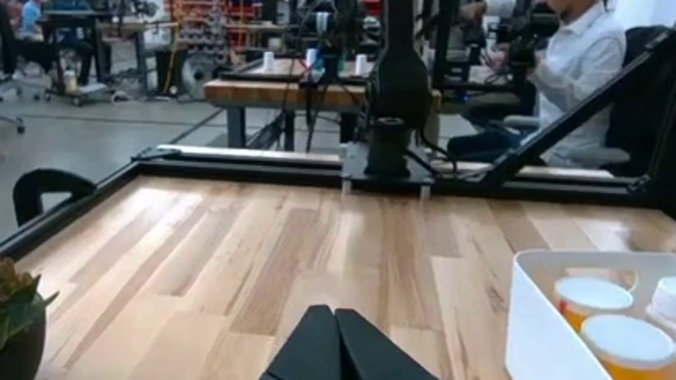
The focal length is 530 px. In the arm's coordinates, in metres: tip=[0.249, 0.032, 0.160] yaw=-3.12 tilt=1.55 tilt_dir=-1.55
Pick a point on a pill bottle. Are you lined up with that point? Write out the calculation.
Pill bottle: pixel (632, 346)
Where the gripper would land if lowered vertically: below the image
Gap right in the image ≈ 0.178 m
Gap up in the image ≈ 0.154 m
Image right, in the arm's axes = (cos(yaw), sin(yaw)) = (cos(-3.12), sin(-3.12)) = (-1.000, -0.022)
Image up, in the arm's axes = (-sin(yaw), cos(yaw)) = (0.022, -1.000)
Move = gap right × image right + gap up × image up = 0.178 × (-1.000, -0.022) + 0.154 × (0.022, -1.000) = (-0.175, -0.158) m
Target = tip + move = (0.249, 0.032) + (-0.175, -0.158) = (0.074, -0.126) m
Length of the move = √((-0.175)² + (-0.158)²) = 0.236 m
Lined up (within 0.02 m)? 0.236 ≥ 0.02, so no
